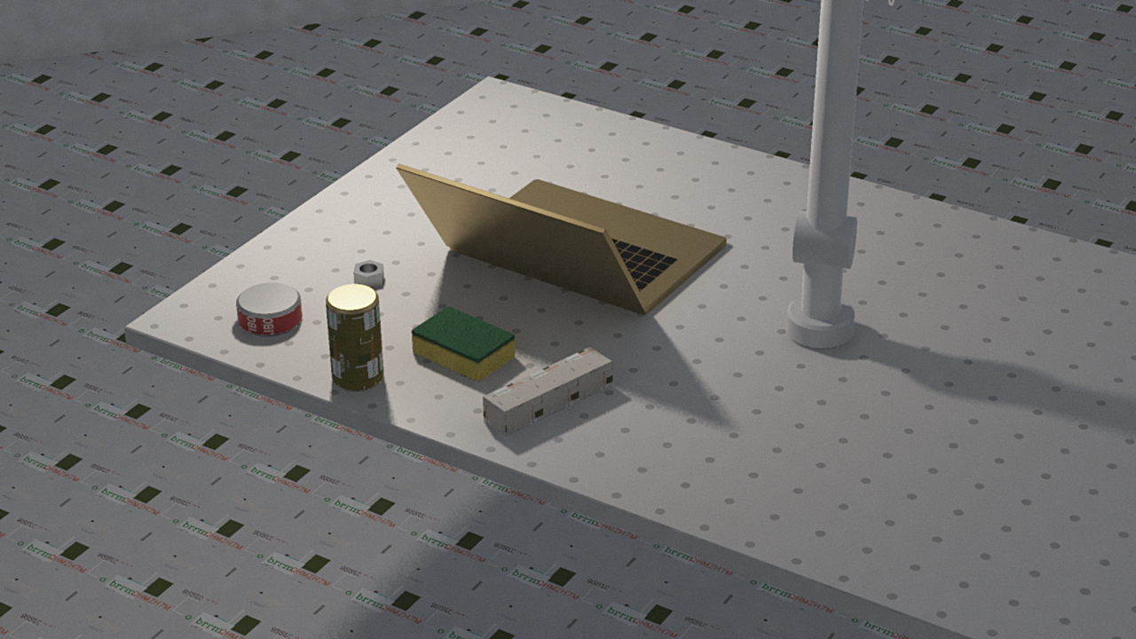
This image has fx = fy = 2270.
Estimate the camera's range to the spot at pixel (485, 550).
about 3.97 m

The nut at (368, 273) is how far from the camera?
about 3.06 m

Which has the lower depth value, the spot at pixel (436, 53) or the can at (355, 337)?
the can at (355, 337)

Looking from the camera, how much further away is the spot at pixel (627, 171) than the sponge at (463, 343)?
about 0.45 m

Estimate the camera's range to the laptop at (566, 240).
about 2.90 m

farther from camera: the spot at pixel (403, 599) than the spot at pixel (346, 297)? Answer yes or no.
yes

8 m — is the spot at pixel (104, 208) closer than that to the camera? Answer yes or no.
yes

